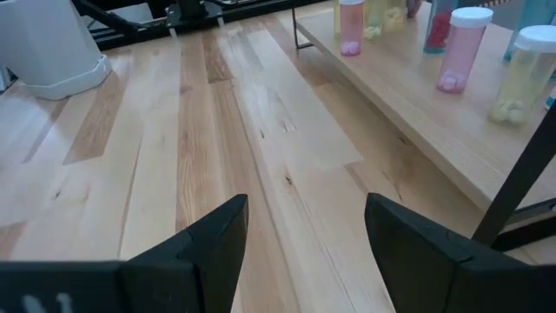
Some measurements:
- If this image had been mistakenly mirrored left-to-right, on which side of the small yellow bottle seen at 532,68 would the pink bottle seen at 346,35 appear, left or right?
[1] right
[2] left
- 1
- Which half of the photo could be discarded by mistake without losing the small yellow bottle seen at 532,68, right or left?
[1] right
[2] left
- 2
